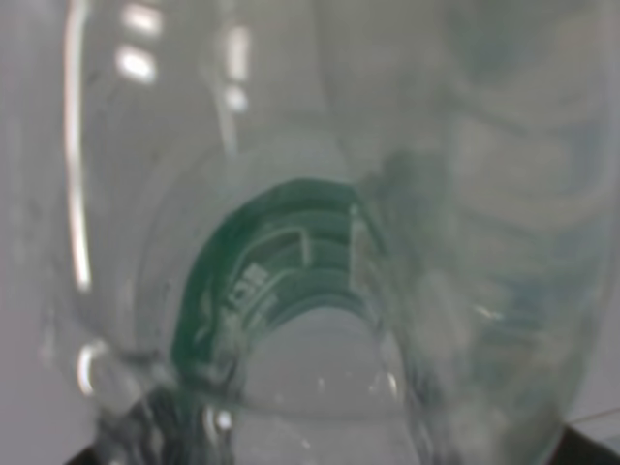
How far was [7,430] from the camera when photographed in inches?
13.42

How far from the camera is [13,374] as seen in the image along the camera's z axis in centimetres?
34.2

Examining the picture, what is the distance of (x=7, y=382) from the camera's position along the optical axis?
1.119 feet

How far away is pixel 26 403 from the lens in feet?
1.120

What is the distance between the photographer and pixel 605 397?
1.484 feet

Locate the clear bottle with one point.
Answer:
(292, 272)

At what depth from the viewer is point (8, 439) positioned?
1.117 ft

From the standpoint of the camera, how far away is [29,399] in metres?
0.342
